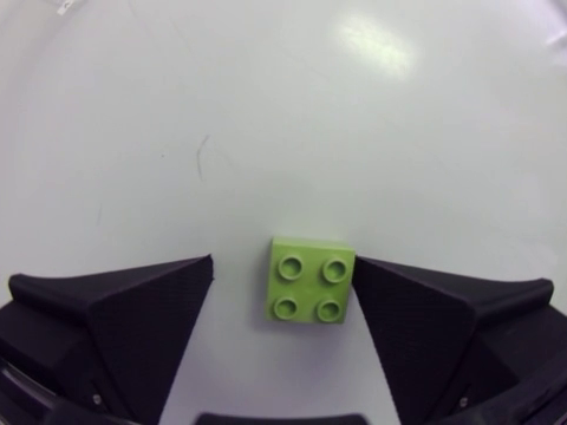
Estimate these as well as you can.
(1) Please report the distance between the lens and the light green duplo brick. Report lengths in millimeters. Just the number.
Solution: 97
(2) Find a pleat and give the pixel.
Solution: Not visible.
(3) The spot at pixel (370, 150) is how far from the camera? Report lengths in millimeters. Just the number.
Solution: 113
